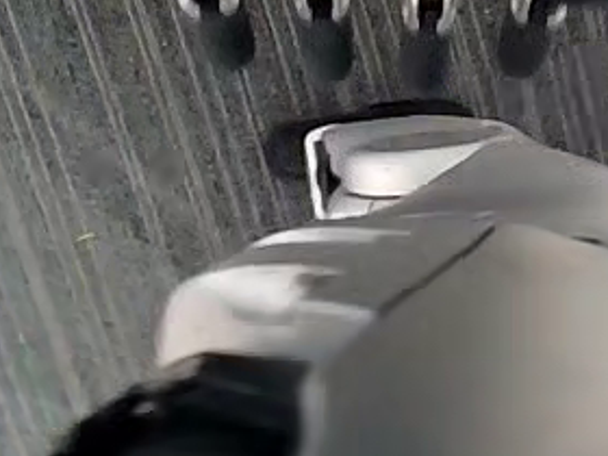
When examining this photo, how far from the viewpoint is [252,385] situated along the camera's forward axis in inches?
3.49

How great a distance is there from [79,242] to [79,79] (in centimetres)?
14.5

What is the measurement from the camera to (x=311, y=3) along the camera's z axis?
190 millimetres

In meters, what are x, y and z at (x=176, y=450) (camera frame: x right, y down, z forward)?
(-0.014, 0.025, 0.081)

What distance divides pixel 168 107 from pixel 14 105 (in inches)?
5.12

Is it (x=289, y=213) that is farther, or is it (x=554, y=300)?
(x=289, y=213)

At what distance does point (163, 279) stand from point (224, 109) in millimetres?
165

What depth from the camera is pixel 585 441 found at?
0.236ft

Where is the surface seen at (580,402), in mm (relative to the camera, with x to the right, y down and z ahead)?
(33, 21, 76)

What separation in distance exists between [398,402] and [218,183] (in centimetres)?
57.4

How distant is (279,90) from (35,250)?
0.262 m

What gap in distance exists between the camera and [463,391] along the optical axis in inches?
3.08

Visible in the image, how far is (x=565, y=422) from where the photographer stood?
7.4cm

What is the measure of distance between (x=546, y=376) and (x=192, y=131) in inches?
23.02

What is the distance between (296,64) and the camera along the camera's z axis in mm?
621

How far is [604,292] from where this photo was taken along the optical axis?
9.2 centimetres

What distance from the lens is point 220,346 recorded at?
10.8 centimetres

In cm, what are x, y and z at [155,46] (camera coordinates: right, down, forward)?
(-12.7, -16.0, 63.4)

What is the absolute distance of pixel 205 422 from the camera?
8.4cm
